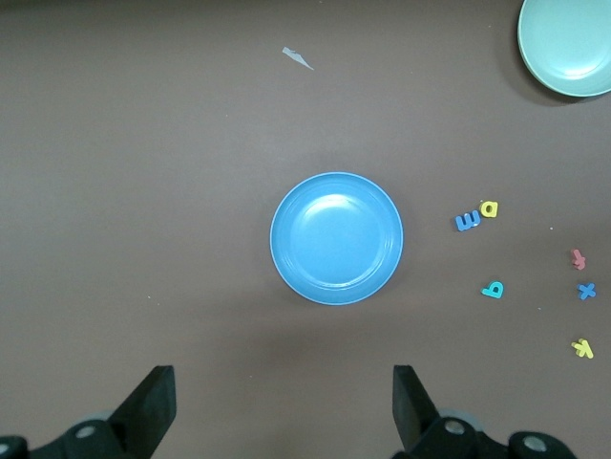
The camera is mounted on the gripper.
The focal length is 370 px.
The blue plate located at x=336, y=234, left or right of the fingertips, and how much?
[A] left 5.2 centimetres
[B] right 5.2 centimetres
[B] right 5.2 centimetres
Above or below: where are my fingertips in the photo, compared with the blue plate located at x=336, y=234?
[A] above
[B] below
[B] below
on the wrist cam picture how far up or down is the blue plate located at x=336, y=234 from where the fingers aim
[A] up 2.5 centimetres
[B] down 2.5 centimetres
[A] up 2.5 centimetres
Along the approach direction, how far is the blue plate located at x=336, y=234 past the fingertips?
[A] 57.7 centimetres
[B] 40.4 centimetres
[B] 40.4 centimetres
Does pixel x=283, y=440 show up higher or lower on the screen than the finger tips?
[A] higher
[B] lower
[B] lower
